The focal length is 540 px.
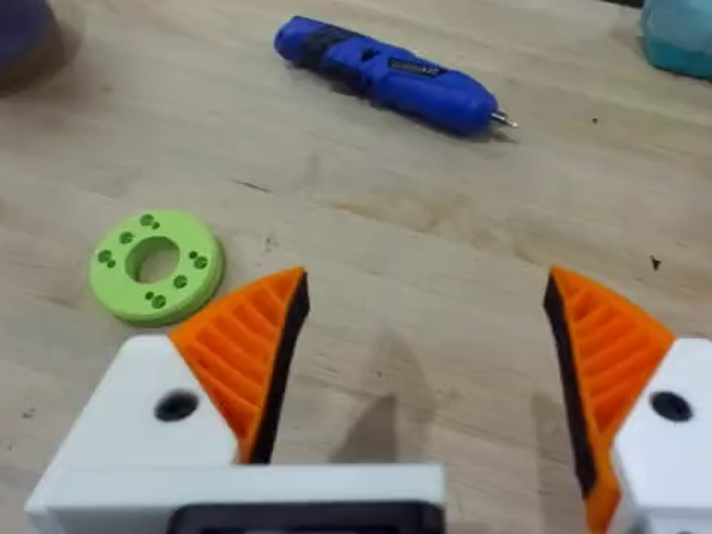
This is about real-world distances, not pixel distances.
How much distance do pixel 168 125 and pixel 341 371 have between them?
8.02 inches

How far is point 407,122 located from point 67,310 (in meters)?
0.23

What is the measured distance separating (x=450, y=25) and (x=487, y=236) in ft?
0.57

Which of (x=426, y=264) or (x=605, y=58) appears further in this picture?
(x=605, y=58)

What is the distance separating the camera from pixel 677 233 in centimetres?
30.8

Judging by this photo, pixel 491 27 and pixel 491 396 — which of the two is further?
pixel 491 27

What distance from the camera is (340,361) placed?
0.944ft

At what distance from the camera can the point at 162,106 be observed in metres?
0.38

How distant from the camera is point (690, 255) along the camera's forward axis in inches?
11.86

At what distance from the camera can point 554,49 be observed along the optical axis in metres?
0.38

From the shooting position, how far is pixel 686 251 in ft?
0.99

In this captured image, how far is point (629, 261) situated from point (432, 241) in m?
0.12

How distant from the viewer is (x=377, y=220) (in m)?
0.33

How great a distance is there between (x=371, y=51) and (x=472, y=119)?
79mm

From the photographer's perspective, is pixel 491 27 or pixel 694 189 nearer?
pixel 694 189

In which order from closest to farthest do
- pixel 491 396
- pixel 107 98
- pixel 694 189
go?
pixel 491 396
pixel 694 189
pixel 107 98

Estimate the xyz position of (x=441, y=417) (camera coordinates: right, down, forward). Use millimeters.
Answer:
(43, 76, 271)

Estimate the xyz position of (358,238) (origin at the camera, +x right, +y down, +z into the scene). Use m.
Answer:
(0.002, -0.017, 0.326)

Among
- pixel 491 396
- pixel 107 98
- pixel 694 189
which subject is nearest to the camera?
pixel 491 396

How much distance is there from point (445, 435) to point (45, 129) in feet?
1.04

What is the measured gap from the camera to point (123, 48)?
39.6cm

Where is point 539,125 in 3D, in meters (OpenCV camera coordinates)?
(0.121, -0.094, 0.348)

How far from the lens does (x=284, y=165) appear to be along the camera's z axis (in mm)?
348
